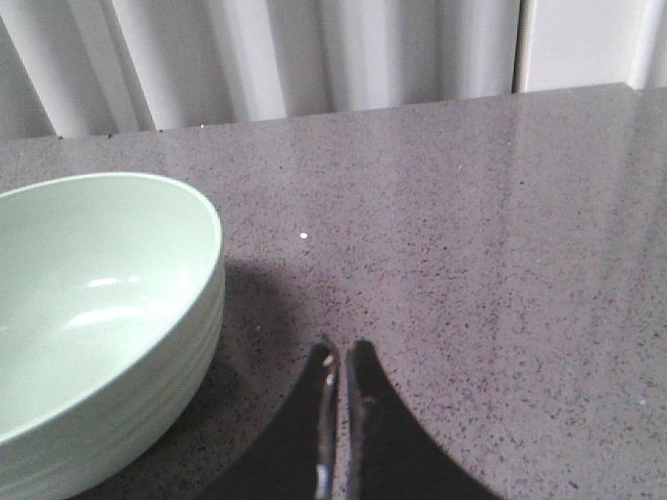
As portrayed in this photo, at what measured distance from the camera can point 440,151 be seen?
1.651 ft

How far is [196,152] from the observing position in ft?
1.856

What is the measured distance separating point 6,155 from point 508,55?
1.972ft

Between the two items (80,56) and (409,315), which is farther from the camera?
(80,56)

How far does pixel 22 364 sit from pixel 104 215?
100mm

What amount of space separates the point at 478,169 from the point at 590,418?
26.1 centimetres

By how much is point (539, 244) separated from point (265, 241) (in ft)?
0.681

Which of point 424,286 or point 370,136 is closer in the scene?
point 424,286

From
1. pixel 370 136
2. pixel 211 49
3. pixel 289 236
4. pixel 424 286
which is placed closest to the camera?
pixel 424 286

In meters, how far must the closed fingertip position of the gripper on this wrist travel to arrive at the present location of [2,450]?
0.126

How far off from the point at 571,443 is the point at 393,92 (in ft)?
1.495

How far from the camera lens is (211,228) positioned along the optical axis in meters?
0.265

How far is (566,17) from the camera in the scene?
546 mm

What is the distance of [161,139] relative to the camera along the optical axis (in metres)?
0.607

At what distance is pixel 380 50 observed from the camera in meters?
0.579

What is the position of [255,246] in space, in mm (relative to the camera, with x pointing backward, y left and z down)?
(-406, 65, 6)

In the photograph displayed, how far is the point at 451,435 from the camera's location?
254 millimetres

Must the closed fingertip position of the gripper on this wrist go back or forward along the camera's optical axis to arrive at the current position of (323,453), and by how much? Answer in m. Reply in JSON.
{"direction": "back", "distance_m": 0.045}

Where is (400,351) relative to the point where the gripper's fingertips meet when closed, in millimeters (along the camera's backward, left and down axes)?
(-184, -37, 35)

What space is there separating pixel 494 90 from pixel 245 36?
11.58 inches

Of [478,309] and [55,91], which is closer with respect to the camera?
[478,309]

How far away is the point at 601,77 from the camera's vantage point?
581 millimetres

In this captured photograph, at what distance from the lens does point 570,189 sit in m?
0.420

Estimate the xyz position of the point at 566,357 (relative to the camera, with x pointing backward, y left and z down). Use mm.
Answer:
(-284, -126, 66)

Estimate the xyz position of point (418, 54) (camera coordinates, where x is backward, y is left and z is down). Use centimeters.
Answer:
(-58.9, -9.3, -21.2)

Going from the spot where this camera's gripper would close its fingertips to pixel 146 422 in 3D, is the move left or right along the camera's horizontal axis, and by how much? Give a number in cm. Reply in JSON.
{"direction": "left", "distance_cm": 7.9}

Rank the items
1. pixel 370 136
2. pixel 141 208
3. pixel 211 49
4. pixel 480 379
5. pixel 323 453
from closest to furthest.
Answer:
pixel 323 453, pixel 480 379, pixel 141 208, pixel 370 136, pixel 211 49
